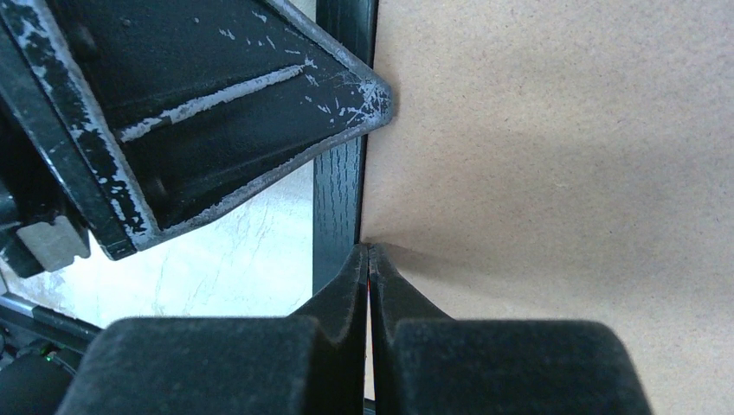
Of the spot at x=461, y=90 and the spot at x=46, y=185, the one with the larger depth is the spot at x=461, y=90.
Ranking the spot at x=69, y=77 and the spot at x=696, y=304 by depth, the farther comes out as the spot at x=696, y=304.
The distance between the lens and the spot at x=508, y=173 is 5 inches.
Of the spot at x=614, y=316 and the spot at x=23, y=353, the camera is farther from the spot at x=23, y=353.
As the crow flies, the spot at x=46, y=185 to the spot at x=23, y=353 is 11 inches.
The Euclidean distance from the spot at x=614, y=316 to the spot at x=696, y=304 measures 1 inch.
